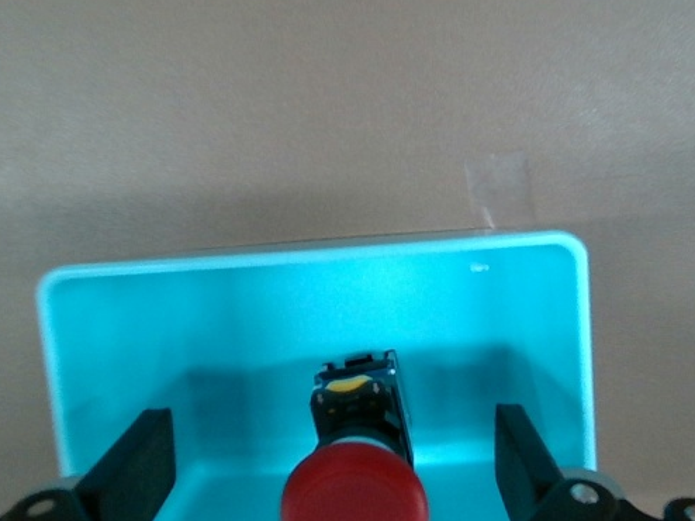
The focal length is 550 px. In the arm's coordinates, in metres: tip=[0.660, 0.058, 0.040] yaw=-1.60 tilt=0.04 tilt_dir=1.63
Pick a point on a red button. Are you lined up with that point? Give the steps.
Red button: at (355, 494)
Going straight down, the gripper lands at: (337, 419)
Error right in the picture ≈ 0.007 m
Error up in the picture ≈ -0.007 m
Picture right, in the arm's axes = (cos(yaw), sin(yaw)) = (cos(-1.60), sin(-1.60)) = (-0.029, -1.000)
Picture up, in the arm's axes = (-sin(yaw), cos(yaw)) = (1.000, -0.029)
Move = error right × picture right + error up × picture up = 0.007 × (-0.029, -1.000) + (-0.007) × (1.000, -0.029) = (-0.007, -0.007) m
Target = tip + move = (0.660, 0.058) + (-0.007, -0.007) = (0.653, 0.051) m
Length of the move = √((-0.007)² + (-0.007)²) = 0.010 m
Lined up (within 0.02 m)? 0.010 < 0.02, so yes
